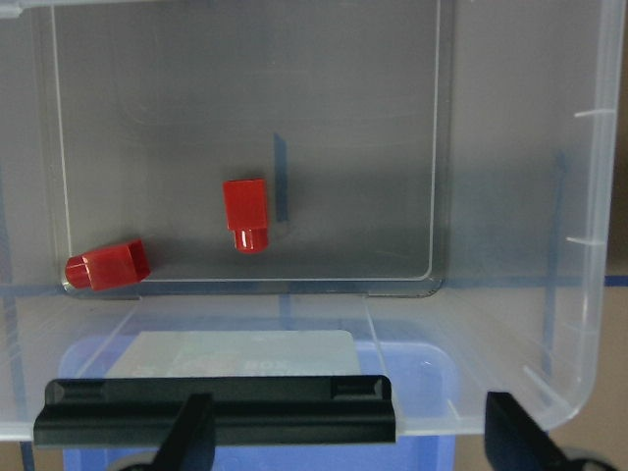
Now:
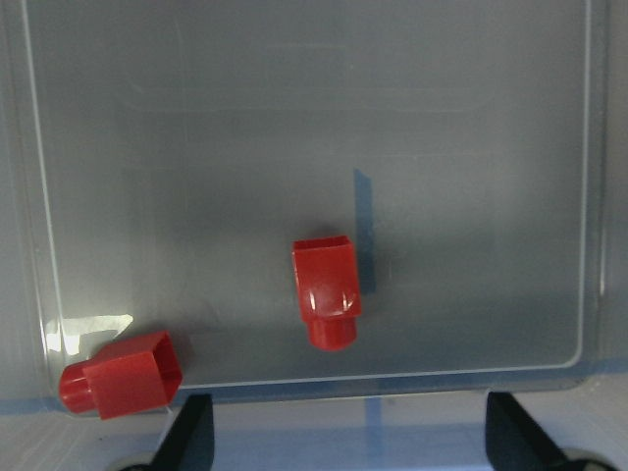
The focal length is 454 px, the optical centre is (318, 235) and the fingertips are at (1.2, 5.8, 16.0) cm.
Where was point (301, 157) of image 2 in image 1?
[237, 123]
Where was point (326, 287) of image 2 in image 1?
[244, 207]
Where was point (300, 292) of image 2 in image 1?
[228, 211]
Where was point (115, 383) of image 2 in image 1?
[103, 265]
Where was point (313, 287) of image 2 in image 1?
[236, 208]
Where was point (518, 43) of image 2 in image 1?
[389, 48]
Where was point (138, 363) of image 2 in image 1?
[119, 253]
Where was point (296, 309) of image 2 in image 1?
[226, 224]
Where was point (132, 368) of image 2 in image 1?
[115, 256]
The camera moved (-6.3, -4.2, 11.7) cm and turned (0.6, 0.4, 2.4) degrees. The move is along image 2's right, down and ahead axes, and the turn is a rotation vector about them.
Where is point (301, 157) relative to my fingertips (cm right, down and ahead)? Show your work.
In image 1: (237, 123)
Lens distortion: small
Without the rotation = (237, 123) rotated by (-0.6, -0.4, -2.4) degrees = (229, 131)
Parallax in x = 229 − 301 = -72 px
Pixels from centre = 229 − 318 = -89 px
Depth = (focal length × move right − pixels from centre × move ahead) / parallax = (454 × (-6.3) − (-89) × 11.7) / (-72) = (-2860.2 − (-1041.3)) / (-72) = -1818.9 / (-72) = 25.3 cm
Right of the camera = (x − centre x) × depth / focal length = (301 − 318) × 25.3 / 454 = -0.9 cm
Down from the camera = (y − centre y) × depth / focal length = (157 − 235) × 25.3 / 454 = -4.3 cm
Offset = (right, down, depth) − fingertips = (-0.9, -4.3, 25.3) − (1.2, 5.8, 16.0) = (-2.1, -10.1, 9.3) cm
Between the fingers? no
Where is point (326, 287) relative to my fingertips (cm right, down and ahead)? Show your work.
In image 1: (244, 207)
Lens distortion: small
Without the rotation = (244, 207) rotated by (-0.6, -0.4, -2.4) degrees = (240, 215)
Parallax in x = 240 − 326 = -86 px
Pixels from centre = 240 − 318 = -78 px
Depth = (focal length × move right − pixels from centre × move ahead) / parallax = (454 × (-6.3) − (-78) × 11.7) / (-86) = (-2860.2 − (-912.6)) / (-86) = -1947.6 / (-86) = 22.6 cm
Right of the camera = (x − centre x) × depth / focal length = (326 − 318) × 22.6 / 454 = 0.4 cm
Down from the camera = (y − centre y) × depth / focal length = (287 − 235) × 22.6 / 454 = 2.6 cm
Offset = (right, down, depth) − fingertips = (0.4, 2.6, 22.6) − (1.2, 5.8, 16.0) = (-0.8, -3.2, 6.6) cm
Between the fingers? no
